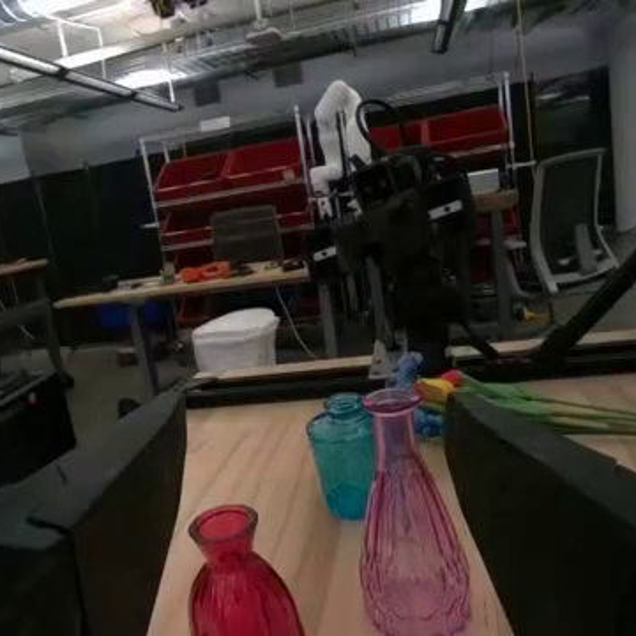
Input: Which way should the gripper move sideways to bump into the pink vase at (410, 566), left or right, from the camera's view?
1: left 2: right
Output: 2
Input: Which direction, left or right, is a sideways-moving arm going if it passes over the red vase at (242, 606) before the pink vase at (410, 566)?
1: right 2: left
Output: 1
